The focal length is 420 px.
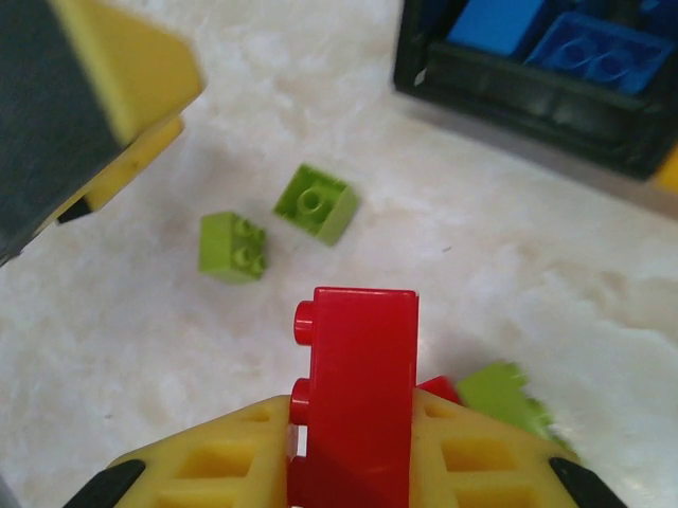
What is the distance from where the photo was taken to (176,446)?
6.8 cm

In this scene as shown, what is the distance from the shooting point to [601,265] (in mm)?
181

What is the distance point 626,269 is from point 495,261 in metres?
0.054

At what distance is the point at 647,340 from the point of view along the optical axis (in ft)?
0.554

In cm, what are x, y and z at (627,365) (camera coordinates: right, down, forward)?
(11.8, 4.4, 16.9)

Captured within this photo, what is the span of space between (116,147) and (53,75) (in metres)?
0.018

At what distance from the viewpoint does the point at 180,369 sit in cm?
23.8

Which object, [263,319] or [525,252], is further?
[263,319]

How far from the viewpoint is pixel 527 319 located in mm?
186

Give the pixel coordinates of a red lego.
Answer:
(359, 370)

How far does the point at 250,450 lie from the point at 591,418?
158 mm

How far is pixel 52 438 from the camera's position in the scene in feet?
0.840

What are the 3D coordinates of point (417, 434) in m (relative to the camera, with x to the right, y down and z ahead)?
(0.013, 0.030, 0.071)

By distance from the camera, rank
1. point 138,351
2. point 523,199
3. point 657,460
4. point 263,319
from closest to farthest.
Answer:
point 657,460 < point 523,199 < point 263,319 < point 138,351

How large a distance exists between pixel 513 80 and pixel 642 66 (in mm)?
53

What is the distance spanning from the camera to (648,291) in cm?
17.3

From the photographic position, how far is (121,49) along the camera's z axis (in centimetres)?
9.4

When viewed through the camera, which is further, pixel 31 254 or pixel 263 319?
pixel 31 254
